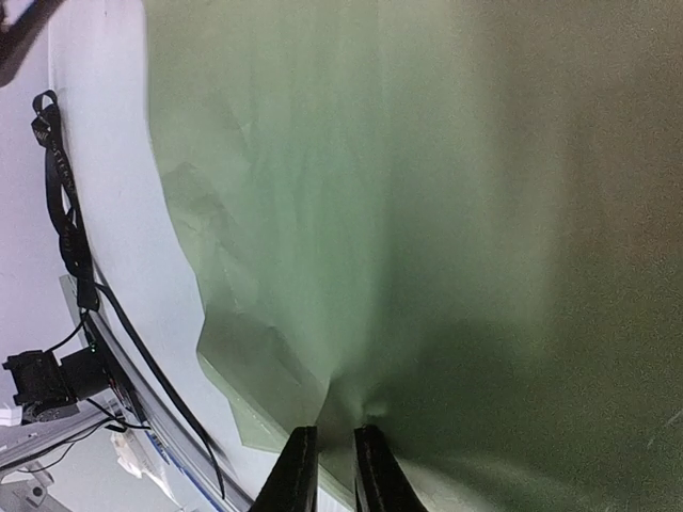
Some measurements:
**Question:** Judge whether the spot at (70,478) lies more than 37 centimetres away from the camera.
**Answer:** yes

**Question:** I want to know how far the spot at (491,385) is from the camera. Answer in cm. Just the number.
**Answer:** 7.2

**Question:** Which object lies further away from the lens, the spot at (114,266) or the spot at (337,38)?
**Answer:** spot at (114,266)

**Question:** Find the distance between the spot at (173,416) and the camera. Answer in cm. Just the number.
**Answer:** 30.5

**Question:** For this photo, is the spot at (428,284) or the spot at (61,284) closer to the camera?
**Answer:** spot at (428,284)

